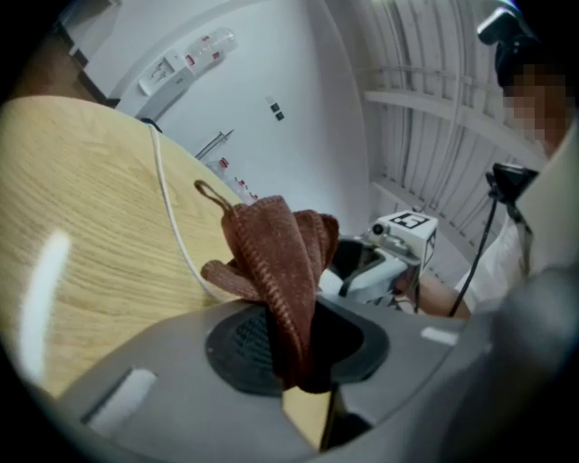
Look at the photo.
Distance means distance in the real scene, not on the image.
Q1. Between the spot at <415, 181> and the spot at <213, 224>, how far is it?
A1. roughly 3.02 meters

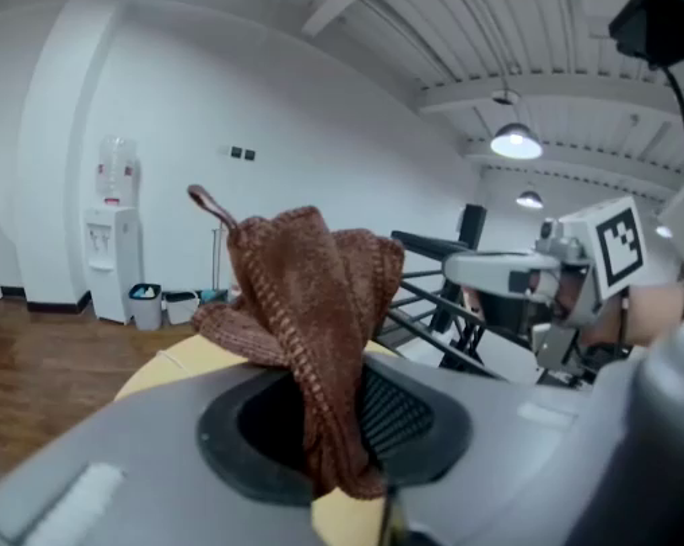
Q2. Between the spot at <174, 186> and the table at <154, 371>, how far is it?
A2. roughly 1.54 meters

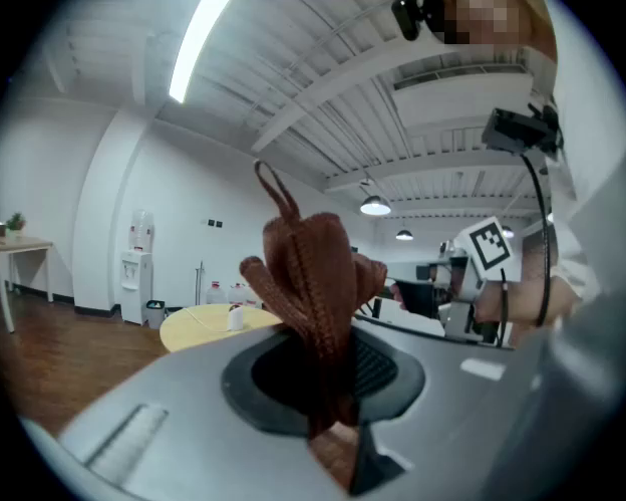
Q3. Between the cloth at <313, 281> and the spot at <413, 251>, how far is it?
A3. roughly 6.15 meters

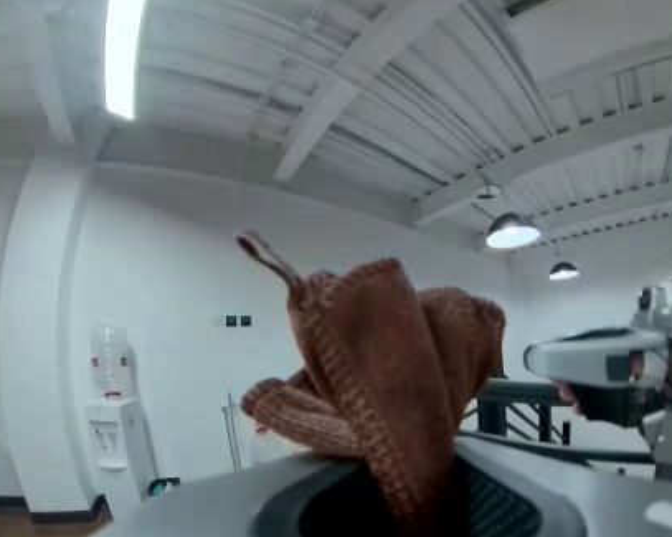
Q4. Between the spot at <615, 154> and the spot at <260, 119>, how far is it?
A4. roughly 3.58 meters

